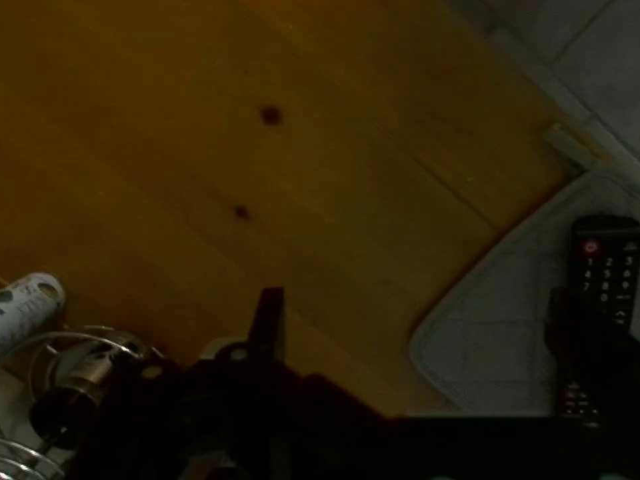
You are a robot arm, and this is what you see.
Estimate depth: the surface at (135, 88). 13.9 inches
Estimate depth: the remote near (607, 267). 12.2 inches
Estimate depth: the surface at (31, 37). 13.8 inches
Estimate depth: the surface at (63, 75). 14.0 inches
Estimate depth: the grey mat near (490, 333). 14.5 inches
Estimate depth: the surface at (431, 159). 13.2 inches
